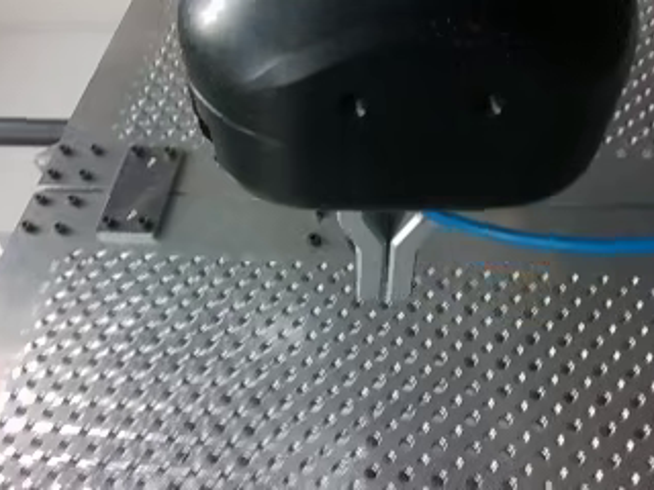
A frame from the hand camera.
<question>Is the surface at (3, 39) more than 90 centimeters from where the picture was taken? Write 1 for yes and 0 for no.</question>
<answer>1</answer>
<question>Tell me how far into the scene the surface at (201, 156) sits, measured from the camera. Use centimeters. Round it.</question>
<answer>It's 55 centimeters away.</answer>
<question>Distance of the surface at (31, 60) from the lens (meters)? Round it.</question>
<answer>About 1.88 meters from the camera.</answer>
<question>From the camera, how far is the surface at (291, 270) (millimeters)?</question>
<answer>Somewhere near 466 millimeters.</answer>
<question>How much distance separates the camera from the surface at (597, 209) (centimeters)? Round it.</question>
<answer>I'd say 47 centimeters.</answer>
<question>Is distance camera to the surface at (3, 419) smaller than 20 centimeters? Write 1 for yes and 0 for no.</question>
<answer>0</answer>
